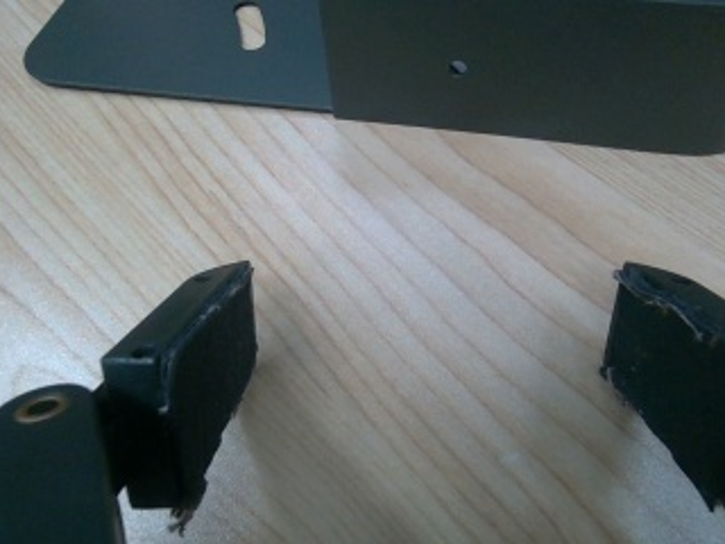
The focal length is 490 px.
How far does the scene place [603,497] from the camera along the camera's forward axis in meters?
0.089

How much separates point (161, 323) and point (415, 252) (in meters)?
0.063

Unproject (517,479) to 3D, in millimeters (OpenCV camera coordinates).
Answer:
(29, 39, 92)

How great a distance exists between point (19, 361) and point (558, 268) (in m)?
0.122

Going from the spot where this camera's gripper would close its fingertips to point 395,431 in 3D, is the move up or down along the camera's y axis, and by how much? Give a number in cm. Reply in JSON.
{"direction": "down", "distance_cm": 2.5}

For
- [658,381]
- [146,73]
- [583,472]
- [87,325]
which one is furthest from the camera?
[146,73]

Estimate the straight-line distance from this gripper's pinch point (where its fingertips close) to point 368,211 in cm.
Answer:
2.7

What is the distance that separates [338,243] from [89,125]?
0.084 meters

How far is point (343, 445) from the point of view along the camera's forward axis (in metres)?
0.097

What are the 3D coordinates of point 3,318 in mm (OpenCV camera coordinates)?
(-82, 11, 115)

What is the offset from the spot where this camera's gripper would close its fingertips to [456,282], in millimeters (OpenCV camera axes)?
(8, -4, 0)

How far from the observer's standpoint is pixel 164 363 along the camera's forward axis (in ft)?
0.206

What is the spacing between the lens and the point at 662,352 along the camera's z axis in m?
0.071

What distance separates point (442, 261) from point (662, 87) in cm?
6.5

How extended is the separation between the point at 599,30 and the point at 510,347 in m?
0.071

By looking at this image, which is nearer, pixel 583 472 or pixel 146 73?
pixel 583 472

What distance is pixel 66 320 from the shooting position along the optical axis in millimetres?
114

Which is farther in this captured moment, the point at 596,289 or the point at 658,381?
the point at 596,289

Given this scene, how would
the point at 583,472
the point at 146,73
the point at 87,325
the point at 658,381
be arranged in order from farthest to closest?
the point at 146,73, the point at 87,325, the point at 583,472, the point at 658,381

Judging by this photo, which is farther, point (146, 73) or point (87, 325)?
point (146, 73)

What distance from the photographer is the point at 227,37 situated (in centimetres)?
15.7

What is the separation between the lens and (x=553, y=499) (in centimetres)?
9.0

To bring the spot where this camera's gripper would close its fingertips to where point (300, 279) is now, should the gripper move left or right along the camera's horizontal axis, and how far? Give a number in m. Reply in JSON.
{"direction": "left", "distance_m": 0.028}

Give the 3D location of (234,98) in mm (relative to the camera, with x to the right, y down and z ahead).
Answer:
(-37, -50, 143)

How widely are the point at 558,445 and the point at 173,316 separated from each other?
0.244 feet

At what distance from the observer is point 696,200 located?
11.9 cm

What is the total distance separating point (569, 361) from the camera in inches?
4.02
